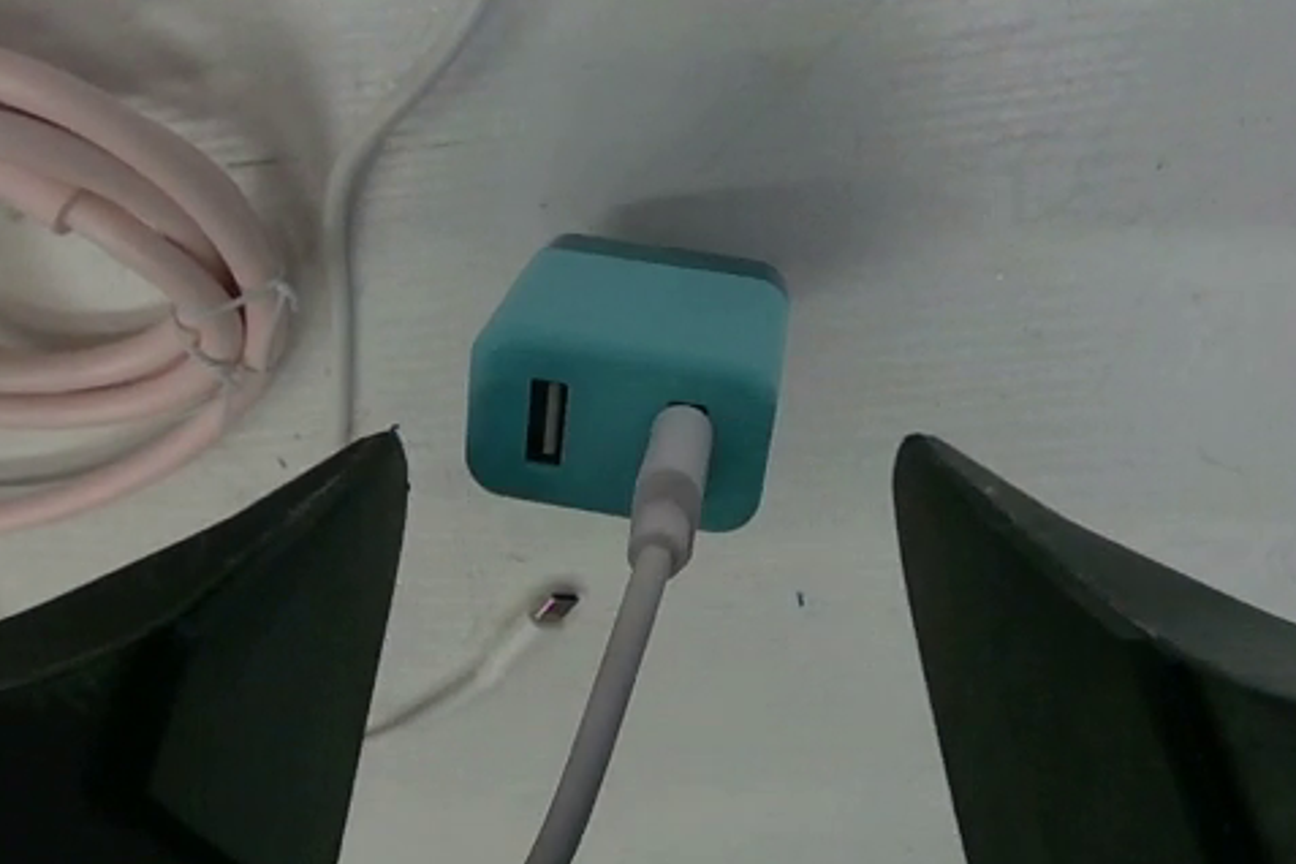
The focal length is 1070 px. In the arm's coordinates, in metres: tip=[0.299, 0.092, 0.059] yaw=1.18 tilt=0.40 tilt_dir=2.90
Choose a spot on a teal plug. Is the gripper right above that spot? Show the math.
Teal plug: at (615, 332)
Spot straight below the gripper: (647, 458)
Error right in the picture ≈ -0.004 m
Error up in the picture ≈ 0.021 m
Picture right, in the arm's axes = (cos(yaw), sin(yaw)) = (cos(1.18), sin(1.18)) = (0.381, 0.925)
Picture up, in the arm's axes = (-sin(yaw), cos(yaw)) = (-0.925, 0.381)
Move = error right × picture right + error up × picture up = -0.004 × (0.381, 0.925) + 0.021 × (-0.925, 0.381) = (-0.021, 0.004) m
New position = tip + move = (0.299, 0.092) + (-0.021, 0.004) = (0.278, 0.096) m
Length of the move = √((-0.021)² + 0.004²) = 0.021 m
Lined up (within 0.02 m)? 0.021 ≥ 0.02, so no
